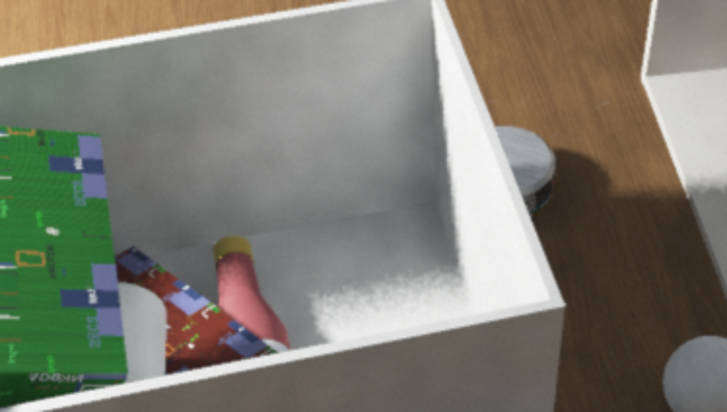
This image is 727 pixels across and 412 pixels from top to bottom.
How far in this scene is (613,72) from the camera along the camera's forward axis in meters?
1.127

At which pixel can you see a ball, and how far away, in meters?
(712, 383), 0.816 meters

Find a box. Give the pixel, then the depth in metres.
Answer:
(12, 269), 0.695 metres

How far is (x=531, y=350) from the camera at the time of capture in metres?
0.694

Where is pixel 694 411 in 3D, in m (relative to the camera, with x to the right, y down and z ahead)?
(0.229, 0.142, 0.825)

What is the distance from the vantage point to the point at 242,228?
100.3 cm

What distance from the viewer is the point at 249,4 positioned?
48.34 inches

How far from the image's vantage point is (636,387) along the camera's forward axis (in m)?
0.889

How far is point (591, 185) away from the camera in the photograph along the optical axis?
1.031m

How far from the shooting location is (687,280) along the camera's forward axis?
0.955 metres

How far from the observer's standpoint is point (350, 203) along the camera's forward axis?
1.007 metres
